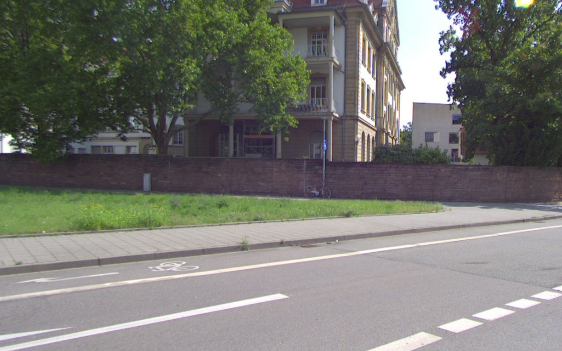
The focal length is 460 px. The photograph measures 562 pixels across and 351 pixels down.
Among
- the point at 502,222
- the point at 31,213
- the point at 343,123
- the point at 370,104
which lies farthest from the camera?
the point at 370,104

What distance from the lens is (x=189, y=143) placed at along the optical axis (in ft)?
147

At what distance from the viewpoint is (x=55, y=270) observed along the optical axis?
7.86 metres

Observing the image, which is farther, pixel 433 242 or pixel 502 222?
pixel 502 222

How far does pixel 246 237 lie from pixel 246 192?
1833cm

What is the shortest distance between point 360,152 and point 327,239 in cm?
2996

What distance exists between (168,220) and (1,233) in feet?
12.1

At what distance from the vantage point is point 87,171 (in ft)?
109

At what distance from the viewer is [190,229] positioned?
12163 millimetres

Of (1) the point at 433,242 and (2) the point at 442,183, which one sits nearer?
(1) the point at 433,242

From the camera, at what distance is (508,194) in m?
28.2

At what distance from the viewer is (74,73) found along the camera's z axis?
2700cm

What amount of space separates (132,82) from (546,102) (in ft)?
83.4

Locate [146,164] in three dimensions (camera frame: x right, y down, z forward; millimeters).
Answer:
(-8849, -680, 31279)

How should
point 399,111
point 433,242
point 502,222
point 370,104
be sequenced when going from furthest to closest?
1. point 399,111
2. point 370,104
3. point 502,222
4. point 433,242

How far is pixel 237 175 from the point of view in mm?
28881

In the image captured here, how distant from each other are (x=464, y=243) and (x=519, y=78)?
23218 millimetres

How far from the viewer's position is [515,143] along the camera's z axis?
91.1ft

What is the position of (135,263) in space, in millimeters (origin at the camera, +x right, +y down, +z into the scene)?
(-2571, 1524, 8382)

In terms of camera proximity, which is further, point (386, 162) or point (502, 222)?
point (386, 162)

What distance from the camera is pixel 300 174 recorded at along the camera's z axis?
27.7 meters

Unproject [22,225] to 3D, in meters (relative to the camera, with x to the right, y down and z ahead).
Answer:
(-6.04, 1.13, 11.32)

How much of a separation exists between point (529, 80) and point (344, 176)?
14.4 m
